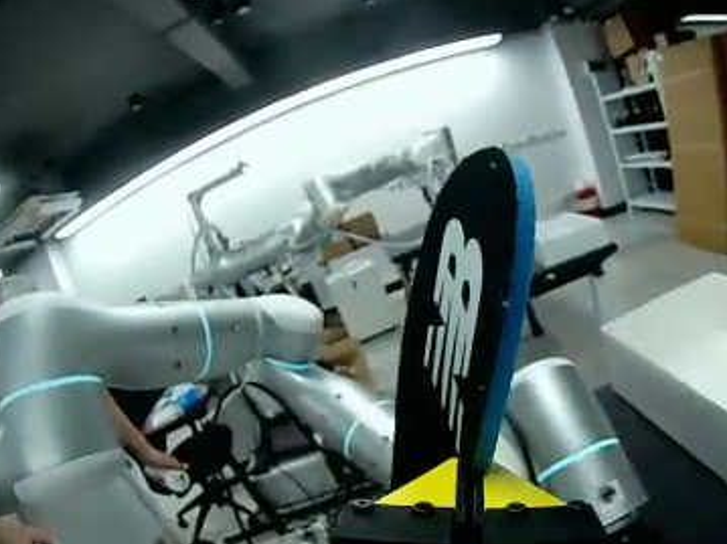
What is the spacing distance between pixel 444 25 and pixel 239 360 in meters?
4.875

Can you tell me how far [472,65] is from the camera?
4414 mm

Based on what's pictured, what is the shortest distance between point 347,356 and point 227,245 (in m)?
1.480

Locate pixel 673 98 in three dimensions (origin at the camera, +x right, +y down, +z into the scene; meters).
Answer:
(2.452, -1.562, 2.684)

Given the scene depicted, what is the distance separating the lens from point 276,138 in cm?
460.9

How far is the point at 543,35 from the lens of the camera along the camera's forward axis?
4302mm

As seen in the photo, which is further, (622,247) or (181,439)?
(622,247)

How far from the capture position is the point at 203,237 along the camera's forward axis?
1893 millimetres

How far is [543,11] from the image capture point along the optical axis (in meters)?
4.203

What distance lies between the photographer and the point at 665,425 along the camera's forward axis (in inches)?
20.27

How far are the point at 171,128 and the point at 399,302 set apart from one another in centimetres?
348.6

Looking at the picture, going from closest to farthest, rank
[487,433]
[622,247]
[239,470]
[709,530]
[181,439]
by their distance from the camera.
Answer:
[487,433] → [709,530] → [239,470] → [181,439] → [622,247]

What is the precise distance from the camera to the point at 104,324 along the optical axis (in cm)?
39.7

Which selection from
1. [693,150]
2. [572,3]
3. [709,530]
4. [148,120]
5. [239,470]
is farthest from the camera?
[148,120]

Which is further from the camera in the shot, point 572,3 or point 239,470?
point 572,3

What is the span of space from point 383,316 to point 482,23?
11.551 ft

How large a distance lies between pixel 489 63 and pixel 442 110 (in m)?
0.811

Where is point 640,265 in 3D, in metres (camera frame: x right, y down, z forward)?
(2.250, -0.089, 2.994)

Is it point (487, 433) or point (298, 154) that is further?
point (298, 154)

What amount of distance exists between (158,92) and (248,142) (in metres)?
1.337

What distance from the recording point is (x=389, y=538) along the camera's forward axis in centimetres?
7.1

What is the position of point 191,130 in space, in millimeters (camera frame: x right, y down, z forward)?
(-2130, -1676, 4668)

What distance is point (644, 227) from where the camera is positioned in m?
3.802
